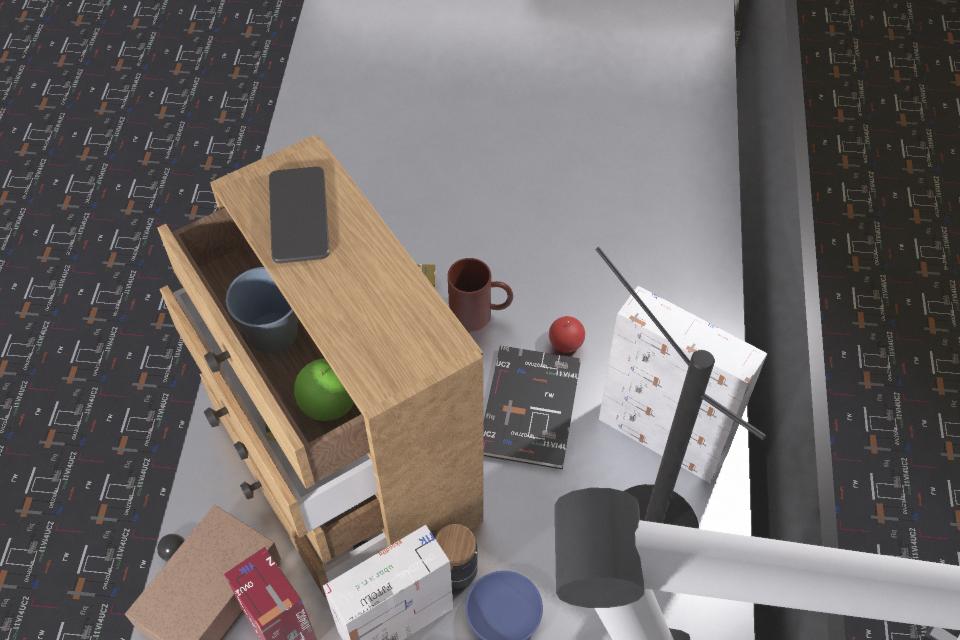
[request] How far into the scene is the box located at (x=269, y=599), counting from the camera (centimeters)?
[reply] 148 centimetres
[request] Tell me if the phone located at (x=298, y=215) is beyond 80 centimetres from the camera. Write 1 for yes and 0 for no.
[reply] 1
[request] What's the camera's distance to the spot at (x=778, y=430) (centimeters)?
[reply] 174 centimetres
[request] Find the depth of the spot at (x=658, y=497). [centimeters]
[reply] 159 centimetres
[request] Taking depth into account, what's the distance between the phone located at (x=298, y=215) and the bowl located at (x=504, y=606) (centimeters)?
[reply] 64 centimetres
